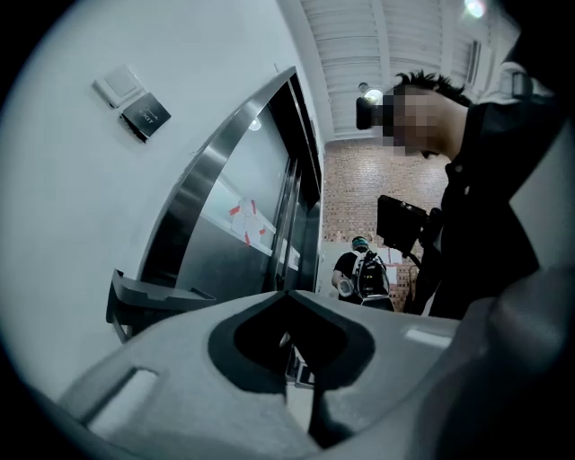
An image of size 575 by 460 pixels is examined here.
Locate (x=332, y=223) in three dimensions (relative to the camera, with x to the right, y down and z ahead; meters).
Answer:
(0.937, -0.087, 2.735)

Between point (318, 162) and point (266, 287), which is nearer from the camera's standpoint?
point (266, 287)

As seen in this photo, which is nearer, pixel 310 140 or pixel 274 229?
pixel 274 229

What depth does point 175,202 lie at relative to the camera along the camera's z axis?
9.09 inches

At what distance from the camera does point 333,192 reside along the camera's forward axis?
306.5cm

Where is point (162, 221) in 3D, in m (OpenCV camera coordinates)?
(-0.242, -0.011, 0.206)

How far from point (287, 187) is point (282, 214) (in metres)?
0.33

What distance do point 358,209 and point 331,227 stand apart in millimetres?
719

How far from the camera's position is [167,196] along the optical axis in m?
0.24

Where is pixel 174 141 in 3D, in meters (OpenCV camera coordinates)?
(-0.275, -0.210, 0.239)

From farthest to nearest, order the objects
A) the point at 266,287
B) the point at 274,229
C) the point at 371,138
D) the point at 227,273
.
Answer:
1. the point at 371,138
2. the point at 274,229
3. the point at 266,287
4. the point at 227,273

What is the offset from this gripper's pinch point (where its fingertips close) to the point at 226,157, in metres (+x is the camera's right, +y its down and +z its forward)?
(-0.190, -0.262, 0.249)

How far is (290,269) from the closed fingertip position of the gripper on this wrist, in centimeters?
153.3

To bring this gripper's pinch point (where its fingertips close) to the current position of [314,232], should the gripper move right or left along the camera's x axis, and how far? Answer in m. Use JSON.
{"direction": "right", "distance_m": 0.434}

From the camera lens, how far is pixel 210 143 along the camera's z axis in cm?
29.9

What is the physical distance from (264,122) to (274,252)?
1112mm

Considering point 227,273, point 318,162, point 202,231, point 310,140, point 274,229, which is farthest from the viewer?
point 318,162

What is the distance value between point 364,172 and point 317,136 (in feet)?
5.24

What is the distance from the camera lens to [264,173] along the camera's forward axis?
101.3cm

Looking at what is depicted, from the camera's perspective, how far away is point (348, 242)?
2461 mm

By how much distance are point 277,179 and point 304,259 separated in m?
1.28

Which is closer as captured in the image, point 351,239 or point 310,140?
point 310,140

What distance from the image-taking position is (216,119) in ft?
1.11

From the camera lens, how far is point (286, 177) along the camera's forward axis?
143.4 cm

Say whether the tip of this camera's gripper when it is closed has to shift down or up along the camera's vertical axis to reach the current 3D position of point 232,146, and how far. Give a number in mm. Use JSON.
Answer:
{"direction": "up", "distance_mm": 309}

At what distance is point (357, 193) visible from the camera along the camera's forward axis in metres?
2.86

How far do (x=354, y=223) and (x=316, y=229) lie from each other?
3.164 feet
